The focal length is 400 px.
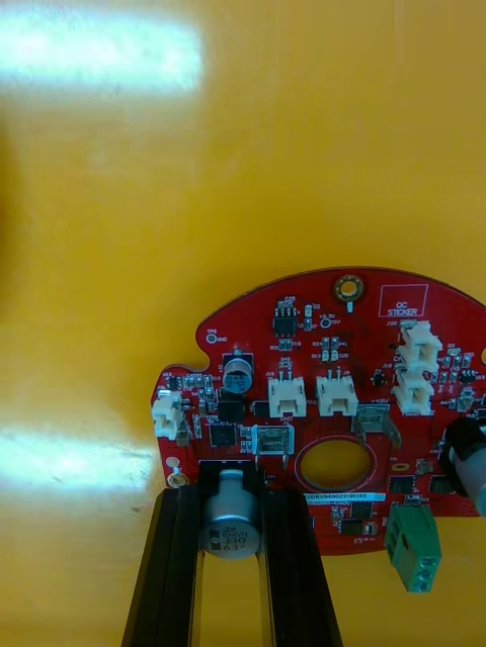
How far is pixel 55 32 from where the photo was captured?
80mm

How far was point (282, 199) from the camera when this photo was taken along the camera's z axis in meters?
0.090

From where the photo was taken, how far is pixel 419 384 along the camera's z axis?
0.086 m

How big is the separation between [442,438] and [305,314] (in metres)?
0.049

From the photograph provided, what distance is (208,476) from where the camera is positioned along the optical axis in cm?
10.1

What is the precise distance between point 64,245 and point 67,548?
91mm

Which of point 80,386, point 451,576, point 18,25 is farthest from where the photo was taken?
point 451,576

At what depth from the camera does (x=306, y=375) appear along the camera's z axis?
0.306 ft

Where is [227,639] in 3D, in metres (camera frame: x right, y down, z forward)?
(-0.002, 0.108, 0.131)

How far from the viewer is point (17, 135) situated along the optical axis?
3.36 inches

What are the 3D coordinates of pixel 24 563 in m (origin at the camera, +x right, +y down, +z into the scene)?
(-0.063, 0.076, 0.119)

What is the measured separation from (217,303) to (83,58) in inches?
2.33

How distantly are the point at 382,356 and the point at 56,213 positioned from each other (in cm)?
8.1

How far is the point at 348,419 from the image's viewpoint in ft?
0.322

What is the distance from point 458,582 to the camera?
124mm

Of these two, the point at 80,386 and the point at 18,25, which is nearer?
the point at 18,25
